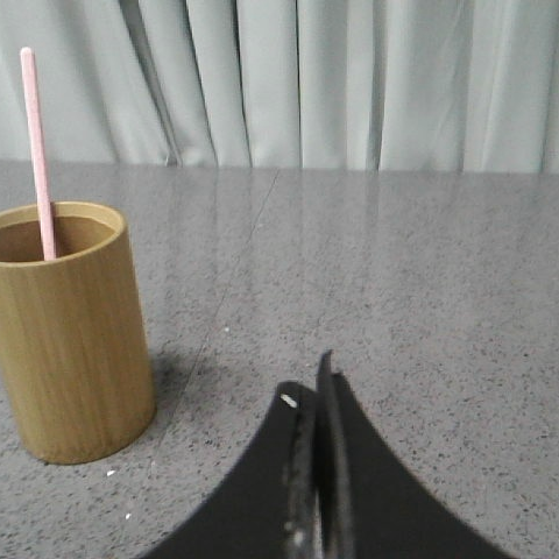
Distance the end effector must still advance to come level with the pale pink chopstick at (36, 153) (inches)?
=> The pale pink chopstick at (36, 153): 9.1 in.
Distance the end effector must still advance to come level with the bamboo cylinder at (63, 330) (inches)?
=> The bamboo cylinder at (63, 330): 6.3 in.
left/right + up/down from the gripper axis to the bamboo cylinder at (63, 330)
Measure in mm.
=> You'd move 124 mm to the left and 60 mm down.
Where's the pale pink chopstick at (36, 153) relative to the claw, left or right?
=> Left!
